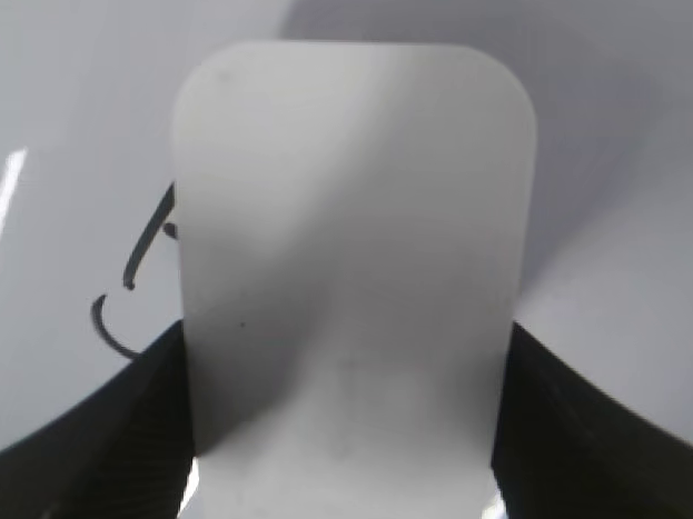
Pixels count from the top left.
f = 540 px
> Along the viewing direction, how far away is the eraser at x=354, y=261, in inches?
It's 3.8in away.
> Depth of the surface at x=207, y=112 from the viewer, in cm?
The depth is 8.9cm.
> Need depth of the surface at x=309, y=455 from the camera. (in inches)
Maybe 4.3in.
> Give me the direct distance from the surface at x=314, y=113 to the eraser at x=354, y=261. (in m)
Around 0.026m, point to point.
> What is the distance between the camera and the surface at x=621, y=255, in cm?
Approximately 13.9cm.
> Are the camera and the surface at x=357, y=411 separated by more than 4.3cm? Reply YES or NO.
YES
